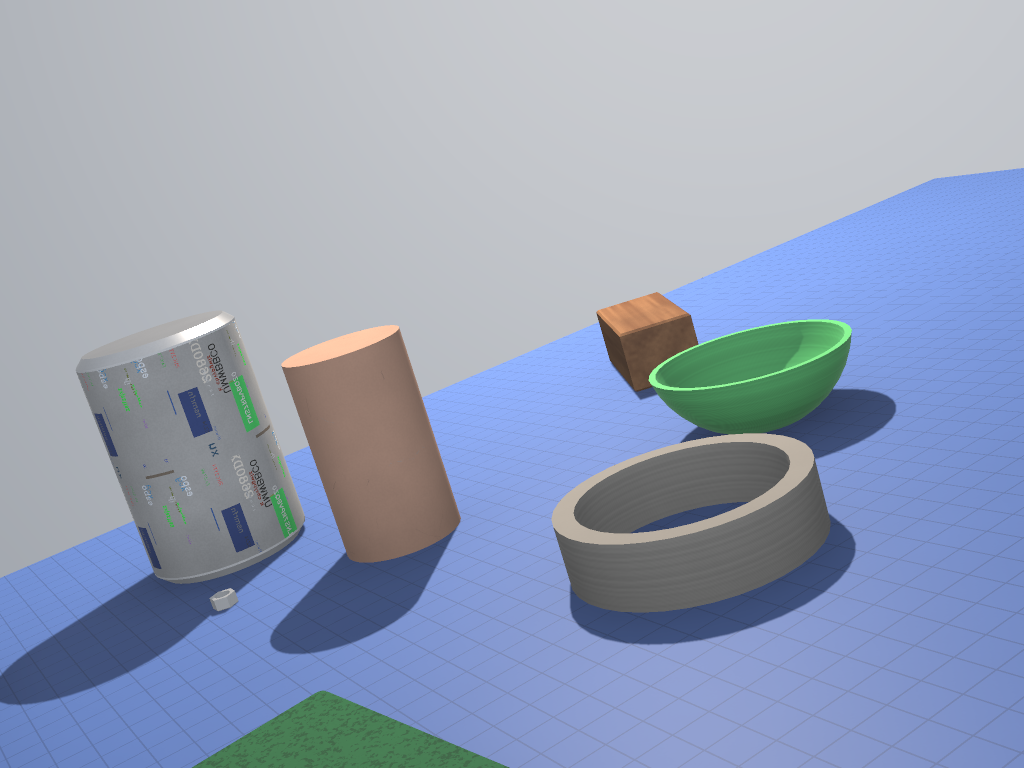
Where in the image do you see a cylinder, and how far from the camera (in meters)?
(372, 444), 0.498 meters

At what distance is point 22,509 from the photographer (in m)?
3.582

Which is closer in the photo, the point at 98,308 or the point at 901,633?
the point at 901,633

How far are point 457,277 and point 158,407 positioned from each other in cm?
250.8

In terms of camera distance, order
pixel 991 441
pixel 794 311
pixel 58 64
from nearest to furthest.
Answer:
pixel 991 441, pixel 794 311, pixel 58 64

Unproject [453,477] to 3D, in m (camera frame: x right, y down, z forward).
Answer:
(-0.028, 0.045, 0.596)

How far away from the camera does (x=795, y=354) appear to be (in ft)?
1.850

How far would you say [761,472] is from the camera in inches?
17.50

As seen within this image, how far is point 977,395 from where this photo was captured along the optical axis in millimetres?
492

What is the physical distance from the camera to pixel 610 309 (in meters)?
0.713

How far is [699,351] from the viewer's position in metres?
0.574

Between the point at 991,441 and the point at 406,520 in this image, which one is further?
the point at 406,520

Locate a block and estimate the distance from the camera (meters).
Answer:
(645, 335), 0.641 meters

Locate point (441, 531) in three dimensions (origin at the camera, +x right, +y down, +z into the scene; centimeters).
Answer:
(-3.0, 6.2, 51.5)

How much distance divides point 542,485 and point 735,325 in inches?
9.15

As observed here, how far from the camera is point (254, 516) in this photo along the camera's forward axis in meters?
0.552

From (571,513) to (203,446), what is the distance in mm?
193

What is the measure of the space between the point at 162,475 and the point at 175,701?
0.437 ft

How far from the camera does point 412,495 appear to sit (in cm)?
50.6
